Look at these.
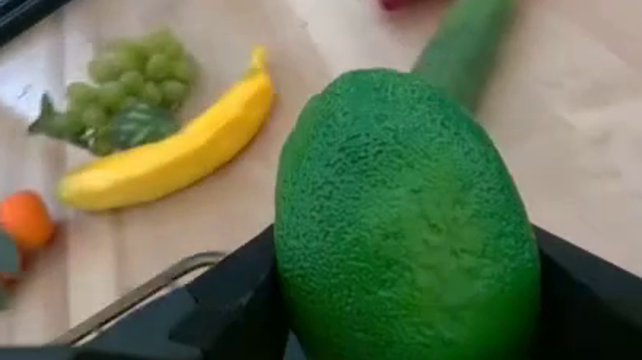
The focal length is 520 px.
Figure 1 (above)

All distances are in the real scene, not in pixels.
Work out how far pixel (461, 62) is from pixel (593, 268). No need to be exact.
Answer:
Approximately 0.22 meters
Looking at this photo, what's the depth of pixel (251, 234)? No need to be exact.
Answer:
Approximately 0.32 meters
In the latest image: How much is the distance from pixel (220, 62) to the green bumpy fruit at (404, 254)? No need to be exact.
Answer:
Approximately 0.38 meters
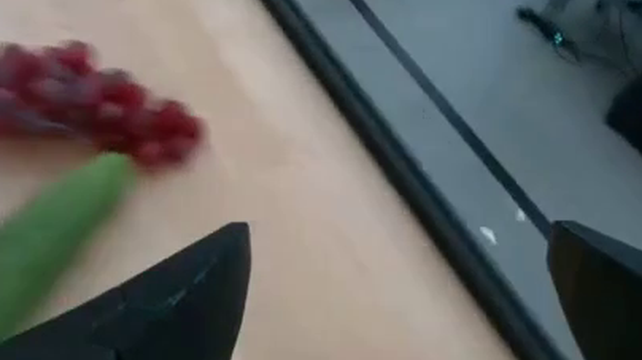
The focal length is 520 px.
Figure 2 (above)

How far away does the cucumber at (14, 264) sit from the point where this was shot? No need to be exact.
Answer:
Approximately 0.24 meters
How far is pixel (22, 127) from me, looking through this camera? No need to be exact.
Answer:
Approximately 0.30 meters
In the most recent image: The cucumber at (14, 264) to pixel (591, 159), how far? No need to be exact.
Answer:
Approximately 2.10 meters
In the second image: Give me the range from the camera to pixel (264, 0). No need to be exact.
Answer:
Approximately 0.47 meters
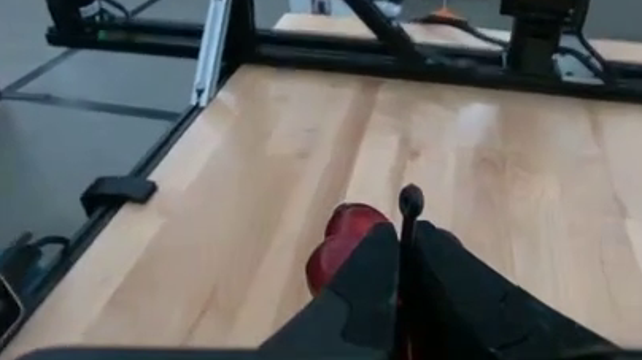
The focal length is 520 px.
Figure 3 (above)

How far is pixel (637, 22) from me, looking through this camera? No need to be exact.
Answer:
Approximately 2.77 meters
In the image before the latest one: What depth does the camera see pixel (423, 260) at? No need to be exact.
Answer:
Approximately 0.35 meters
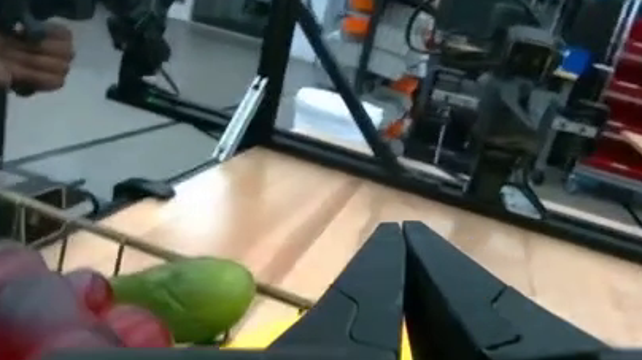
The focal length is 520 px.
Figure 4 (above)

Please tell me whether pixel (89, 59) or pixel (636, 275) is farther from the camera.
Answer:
Pixel (89, 59)
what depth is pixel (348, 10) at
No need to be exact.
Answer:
Approximately 2.63 meters
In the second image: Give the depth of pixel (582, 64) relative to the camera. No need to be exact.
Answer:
Approximately 2.37 meters
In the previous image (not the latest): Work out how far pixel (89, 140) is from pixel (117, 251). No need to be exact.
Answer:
Approximately 1.76 meters
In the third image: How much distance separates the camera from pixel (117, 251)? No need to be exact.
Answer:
Approximately 0.41 meters
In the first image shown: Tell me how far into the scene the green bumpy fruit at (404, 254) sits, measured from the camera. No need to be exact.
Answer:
Approximately 0.08 meters
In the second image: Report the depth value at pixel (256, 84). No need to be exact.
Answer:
Approximately 0.40 meters
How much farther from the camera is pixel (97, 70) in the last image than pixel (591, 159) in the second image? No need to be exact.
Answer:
2.30 meters
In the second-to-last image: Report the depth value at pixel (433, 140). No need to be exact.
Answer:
Approximately 0.51 meters
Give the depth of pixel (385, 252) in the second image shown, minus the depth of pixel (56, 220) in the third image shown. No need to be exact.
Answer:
-1.31 meters
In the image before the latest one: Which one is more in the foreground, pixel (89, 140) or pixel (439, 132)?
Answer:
Pixel (439, 132)
